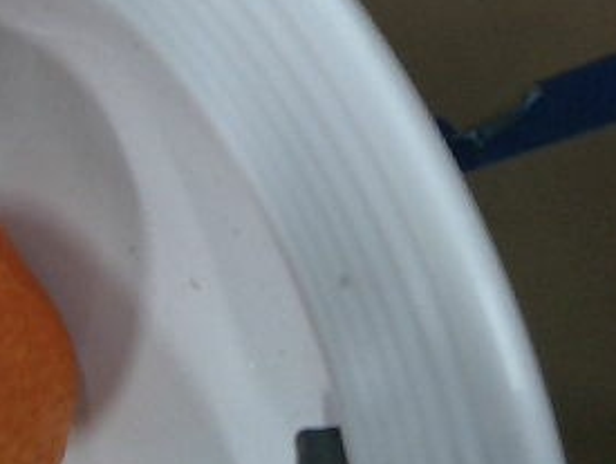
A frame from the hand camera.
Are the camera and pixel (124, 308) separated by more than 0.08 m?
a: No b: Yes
b
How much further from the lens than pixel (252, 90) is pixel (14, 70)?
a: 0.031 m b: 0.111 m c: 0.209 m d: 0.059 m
d
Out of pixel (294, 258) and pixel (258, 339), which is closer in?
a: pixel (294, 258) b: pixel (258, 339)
a
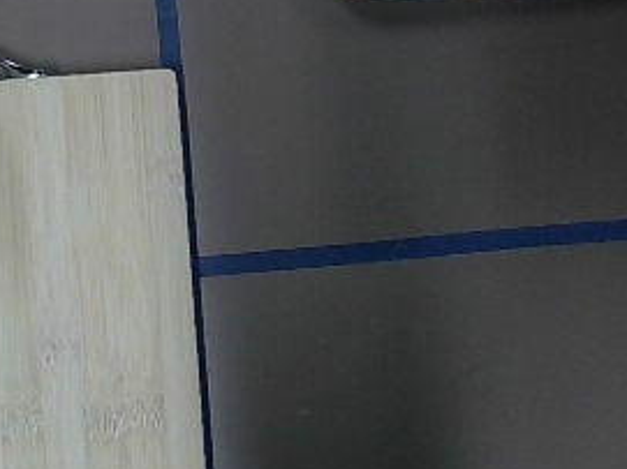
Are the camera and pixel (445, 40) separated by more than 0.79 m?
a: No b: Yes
a
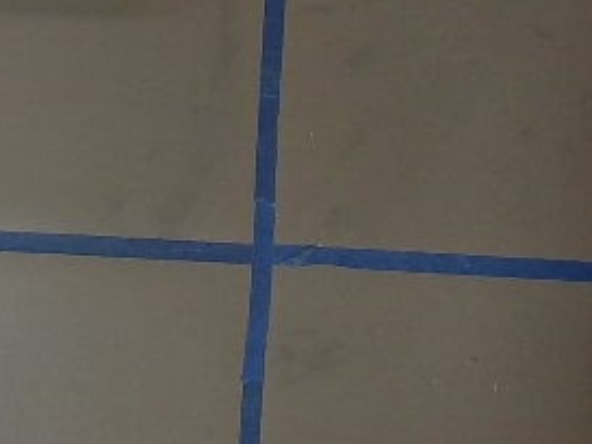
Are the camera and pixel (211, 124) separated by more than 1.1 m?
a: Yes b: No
b
